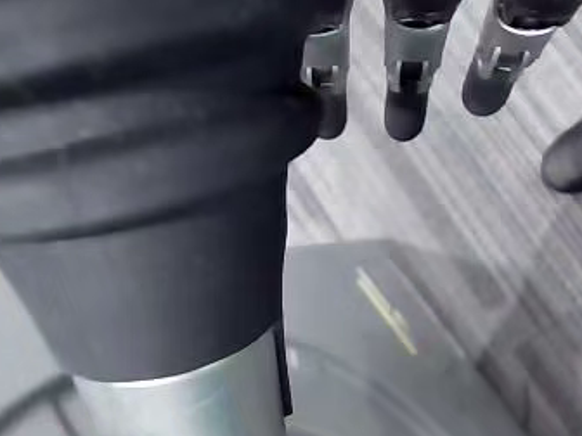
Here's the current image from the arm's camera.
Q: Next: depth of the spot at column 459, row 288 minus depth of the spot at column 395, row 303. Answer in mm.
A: 85 millimetres.
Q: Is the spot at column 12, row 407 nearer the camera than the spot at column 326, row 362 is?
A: Yes.
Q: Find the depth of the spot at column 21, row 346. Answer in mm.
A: 221 millimetres.
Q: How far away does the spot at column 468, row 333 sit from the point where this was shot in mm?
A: 620 millimetres.
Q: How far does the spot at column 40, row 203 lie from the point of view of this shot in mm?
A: 53 millimetres.
